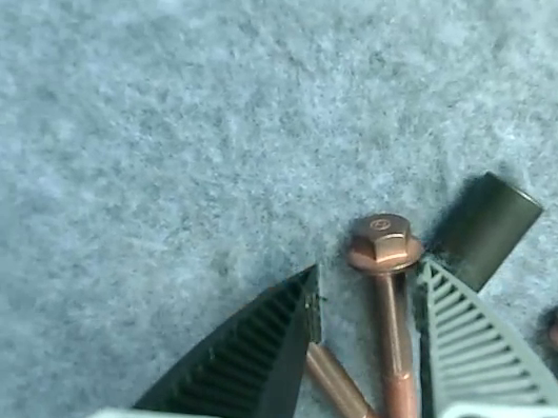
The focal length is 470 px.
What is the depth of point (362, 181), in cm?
12.7
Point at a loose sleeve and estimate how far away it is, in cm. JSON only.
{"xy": [486, 227], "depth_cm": 12.4}
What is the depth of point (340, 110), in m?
0.121
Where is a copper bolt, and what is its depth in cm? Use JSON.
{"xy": [391, 327], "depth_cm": 13.2}
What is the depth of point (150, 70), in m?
0.111
